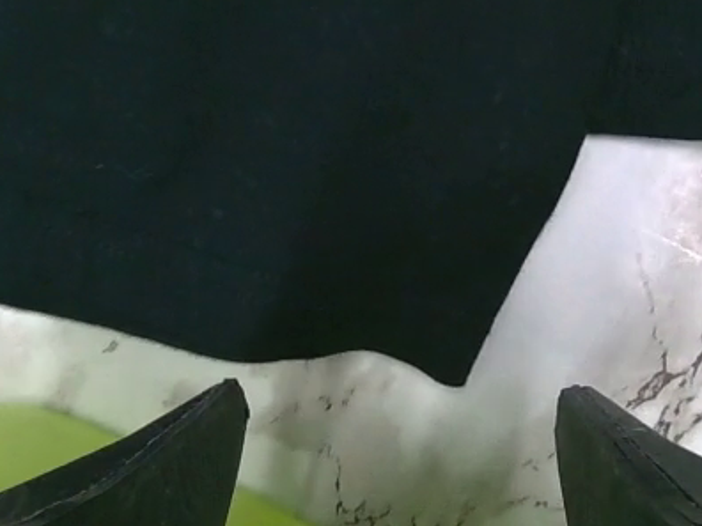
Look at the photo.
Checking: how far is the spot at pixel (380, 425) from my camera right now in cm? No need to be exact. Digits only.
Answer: 19
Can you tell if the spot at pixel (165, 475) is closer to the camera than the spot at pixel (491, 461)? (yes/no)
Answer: yes
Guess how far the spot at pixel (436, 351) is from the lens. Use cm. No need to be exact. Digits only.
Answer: 18
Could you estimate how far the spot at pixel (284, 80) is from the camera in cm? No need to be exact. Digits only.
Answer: 15
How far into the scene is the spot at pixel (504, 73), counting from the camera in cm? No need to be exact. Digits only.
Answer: 15
